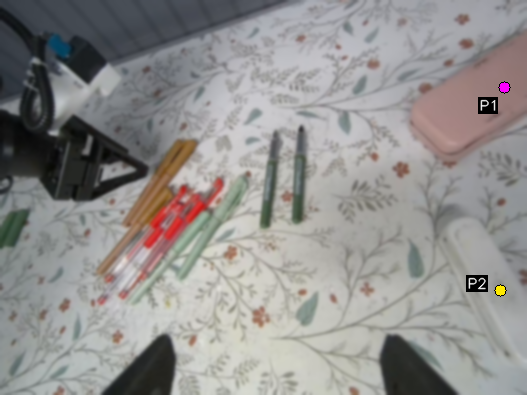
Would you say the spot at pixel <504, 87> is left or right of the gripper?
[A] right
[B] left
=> A
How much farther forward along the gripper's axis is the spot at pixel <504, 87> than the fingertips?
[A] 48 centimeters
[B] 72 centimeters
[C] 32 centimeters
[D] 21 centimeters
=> D
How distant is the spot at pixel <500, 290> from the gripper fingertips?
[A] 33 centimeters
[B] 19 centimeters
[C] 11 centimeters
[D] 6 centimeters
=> B
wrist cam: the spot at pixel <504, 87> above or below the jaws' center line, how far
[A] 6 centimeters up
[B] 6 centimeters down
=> A
